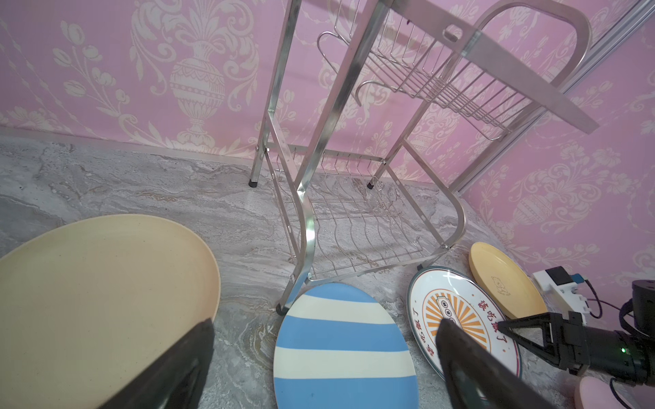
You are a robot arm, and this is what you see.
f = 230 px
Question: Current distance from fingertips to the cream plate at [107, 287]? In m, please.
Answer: 0.285

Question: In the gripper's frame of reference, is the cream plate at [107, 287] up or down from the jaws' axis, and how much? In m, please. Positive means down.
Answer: 0.104

